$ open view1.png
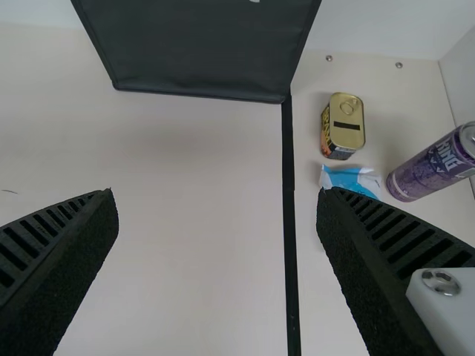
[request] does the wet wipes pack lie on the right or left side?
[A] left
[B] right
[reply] B
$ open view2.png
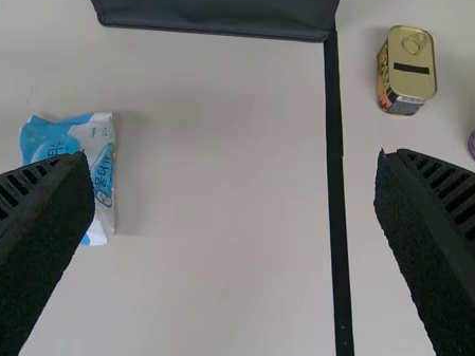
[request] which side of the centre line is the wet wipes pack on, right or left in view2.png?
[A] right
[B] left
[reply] B
